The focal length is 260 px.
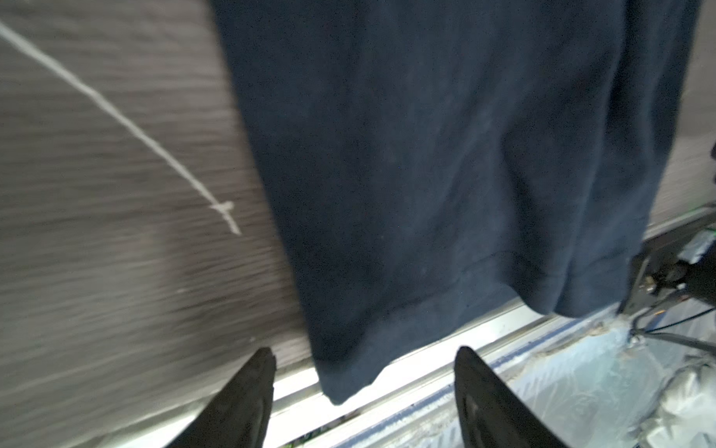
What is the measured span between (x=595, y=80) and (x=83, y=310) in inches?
7.34

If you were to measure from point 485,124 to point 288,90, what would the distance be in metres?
0.068

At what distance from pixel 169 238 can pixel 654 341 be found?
54.4 cm

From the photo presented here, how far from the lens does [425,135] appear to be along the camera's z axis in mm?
88

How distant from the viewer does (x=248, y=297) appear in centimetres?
9.6

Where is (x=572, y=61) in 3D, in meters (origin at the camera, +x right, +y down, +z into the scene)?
(0.078, -0.055, 0.094)

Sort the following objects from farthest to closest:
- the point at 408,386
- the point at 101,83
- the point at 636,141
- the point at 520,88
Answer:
the point at 408,386 > the point at 636,141 > the point at 520,88 > the point at 101,83

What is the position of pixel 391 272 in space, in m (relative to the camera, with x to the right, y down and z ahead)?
(0.014, 0.019, 0.112)

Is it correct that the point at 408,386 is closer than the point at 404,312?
No

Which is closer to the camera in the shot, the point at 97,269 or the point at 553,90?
the point at 97,269

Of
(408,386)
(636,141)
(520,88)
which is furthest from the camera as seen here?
(408,386)

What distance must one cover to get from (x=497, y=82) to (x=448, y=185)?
0.118ft

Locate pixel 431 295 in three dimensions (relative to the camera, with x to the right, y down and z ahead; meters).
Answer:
(0.035, 0.032, 0.125)

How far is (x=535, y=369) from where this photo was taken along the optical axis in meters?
0.221

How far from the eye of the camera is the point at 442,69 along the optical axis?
0.082 metres

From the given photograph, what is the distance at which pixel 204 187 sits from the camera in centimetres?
7.7

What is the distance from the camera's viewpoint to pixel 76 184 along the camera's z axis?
0.066m

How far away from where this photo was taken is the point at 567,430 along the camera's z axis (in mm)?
327

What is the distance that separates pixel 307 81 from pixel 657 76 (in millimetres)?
149

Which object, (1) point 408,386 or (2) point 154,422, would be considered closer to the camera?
(2) point 154,422

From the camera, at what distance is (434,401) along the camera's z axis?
0.570 ft

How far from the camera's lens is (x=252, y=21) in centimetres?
6.6

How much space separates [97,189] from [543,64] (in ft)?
0.470
